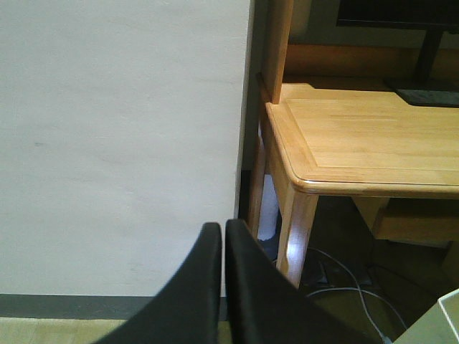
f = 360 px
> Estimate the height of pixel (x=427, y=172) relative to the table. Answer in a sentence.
It's 0.0 centimeters up.
